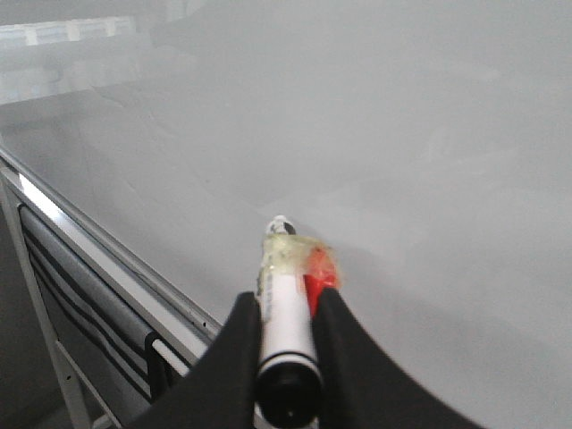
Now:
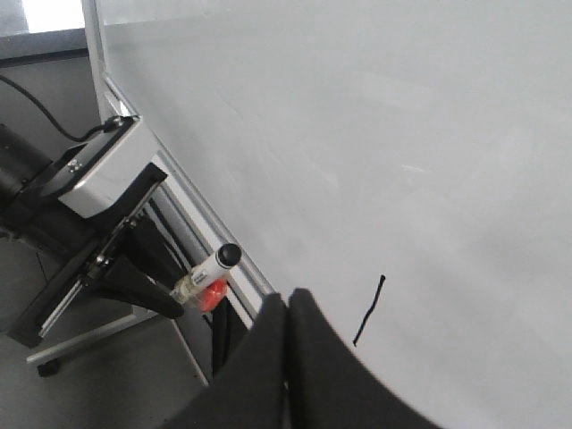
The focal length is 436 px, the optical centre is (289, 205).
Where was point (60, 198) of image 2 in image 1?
out of view
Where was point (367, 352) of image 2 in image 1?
hidden
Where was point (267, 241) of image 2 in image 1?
[182, 247]
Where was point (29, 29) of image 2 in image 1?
out of view
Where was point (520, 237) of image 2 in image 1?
[433, 64]
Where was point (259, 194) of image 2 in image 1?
[162, 191]
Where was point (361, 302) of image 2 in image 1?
hidden
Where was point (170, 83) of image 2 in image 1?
[56, 116]
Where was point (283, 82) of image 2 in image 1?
[157, 39]
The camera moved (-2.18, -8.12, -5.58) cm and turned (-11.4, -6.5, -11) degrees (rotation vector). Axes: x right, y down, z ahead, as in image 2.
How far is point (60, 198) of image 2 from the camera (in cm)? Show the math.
In image 1: out of view, so can't triangulate
Estimated depth ≈ 24.5 cm
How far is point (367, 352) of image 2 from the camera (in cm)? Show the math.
In image 1: hidden, so can't triangulate
Estimated depth ≈ 31.4 cm
